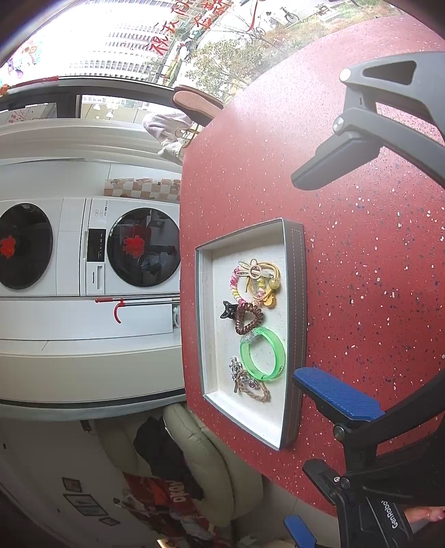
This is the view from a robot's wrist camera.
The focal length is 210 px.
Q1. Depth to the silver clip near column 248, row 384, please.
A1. Roughly 12.1 inches.

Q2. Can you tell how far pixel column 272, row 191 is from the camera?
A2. Roughly 10.5 inches.

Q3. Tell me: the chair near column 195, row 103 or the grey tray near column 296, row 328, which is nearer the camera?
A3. The grey tray.

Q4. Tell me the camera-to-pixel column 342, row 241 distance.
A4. Roughly 7.5 inches.

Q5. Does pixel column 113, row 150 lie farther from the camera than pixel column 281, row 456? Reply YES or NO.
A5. YES.

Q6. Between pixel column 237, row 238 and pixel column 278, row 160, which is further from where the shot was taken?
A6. Pixel column 237, row 238.

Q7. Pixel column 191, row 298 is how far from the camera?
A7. Roughly 18.8 inches.

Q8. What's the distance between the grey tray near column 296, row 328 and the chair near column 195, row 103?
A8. Roughly 34.3 inches.

